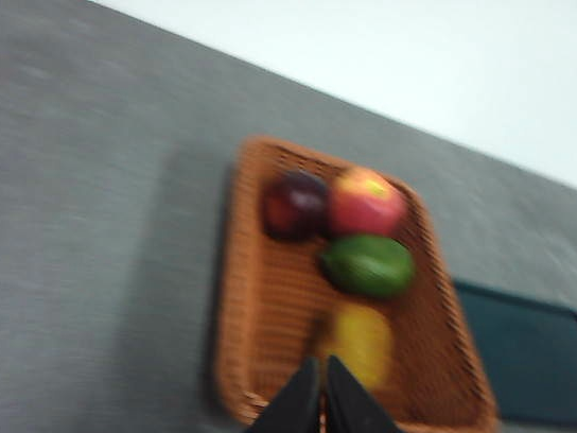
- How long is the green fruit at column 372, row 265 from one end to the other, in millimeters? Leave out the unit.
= 82
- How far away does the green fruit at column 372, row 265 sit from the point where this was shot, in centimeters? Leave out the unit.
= 39.8
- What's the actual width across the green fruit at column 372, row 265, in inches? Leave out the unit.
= 2.0
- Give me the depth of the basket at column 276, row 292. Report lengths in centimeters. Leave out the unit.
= 39.3
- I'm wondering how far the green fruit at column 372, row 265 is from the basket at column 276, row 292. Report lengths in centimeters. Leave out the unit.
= 8.2
